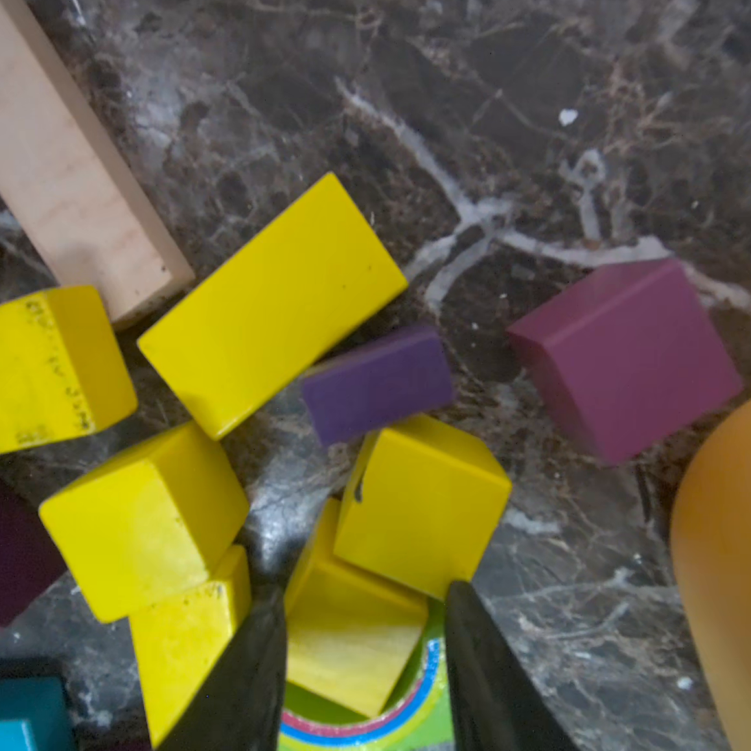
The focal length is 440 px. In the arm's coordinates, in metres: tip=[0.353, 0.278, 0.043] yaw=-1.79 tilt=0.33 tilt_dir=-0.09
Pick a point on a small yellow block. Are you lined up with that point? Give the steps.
Small yellow block: at (352, 652)
Where the gripper would land: (367, 603)
Gap right in the image ≈ -0.003 m
Gap up in the image ≈ -0.012 m
Image right, in the arm's axes = (cos(yaw), sin(yaw)) = (cos(-1.79), sin(-1.79)) = (-0.217, -0.976)
Image up, in the arm's axes = (-sin(yaw), cos(yaw)) = (0.976, -0.217)
Move = gap right × image right + gap up × image up = -0.003 × (-0.217, -0.976) + (-0.012) × (0.976, -0.217) = (-0.011, 0.006) m
Target = tip + move = (0.353, 0.278) + (-0.011, 0.006) = (0.342, 0.284) m
Distance to move = √((-0.011)² + 0.006²) = 0.013 m
Lined up (within 0.02 m)? 0.013 < 0.02, so yes
